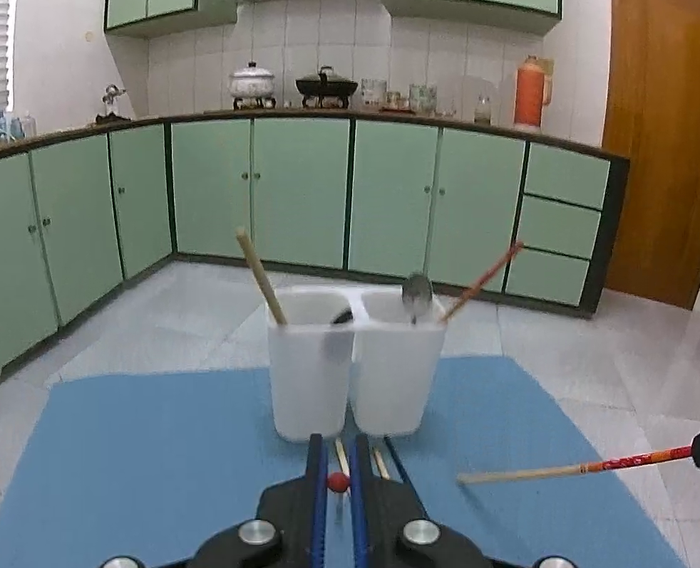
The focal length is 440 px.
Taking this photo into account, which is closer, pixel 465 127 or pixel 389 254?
pixel 465 127

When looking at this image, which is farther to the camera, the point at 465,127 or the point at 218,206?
the point at 218,206

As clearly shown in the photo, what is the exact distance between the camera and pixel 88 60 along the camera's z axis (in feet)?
6.21

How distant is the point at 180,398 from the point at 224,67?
247.2 cm

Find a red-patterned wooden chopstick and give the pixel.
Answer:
[336,483]

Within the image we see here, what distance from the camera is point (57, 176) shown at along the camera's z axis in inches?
52.32

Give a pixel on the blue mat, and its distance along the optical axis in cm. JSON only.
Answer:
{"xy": [135, 467], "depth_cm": 32.9}

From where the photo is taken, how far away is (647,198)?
2.05 meters

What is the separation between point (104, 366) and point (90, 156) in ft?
2.80

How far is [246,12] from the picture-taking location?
2.19 metres

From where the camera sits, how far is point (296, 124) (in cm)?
185.8

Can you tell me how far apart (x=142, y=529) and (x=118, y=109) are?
2581 millimetres

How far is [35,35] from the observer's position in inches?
58.23

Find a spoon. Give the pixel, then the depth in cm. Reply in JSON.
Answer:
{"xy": [417, 297], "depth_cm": 39.8}

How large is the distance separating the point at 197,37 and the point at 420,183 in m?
1.73

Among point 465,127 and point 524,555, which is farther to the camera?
point 465,127

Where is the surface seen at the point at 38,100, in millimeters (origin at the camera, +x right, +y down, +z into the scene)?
(-1509, -975, 1623)

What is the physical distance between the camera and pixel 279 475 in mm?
341

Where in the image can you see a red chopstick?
(481, 282)

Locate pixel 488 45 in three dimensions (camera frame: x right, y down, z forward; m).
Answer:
(0.730, -1.290, 1.997)

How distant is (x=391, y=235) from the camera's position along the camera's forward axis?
6.414 ft
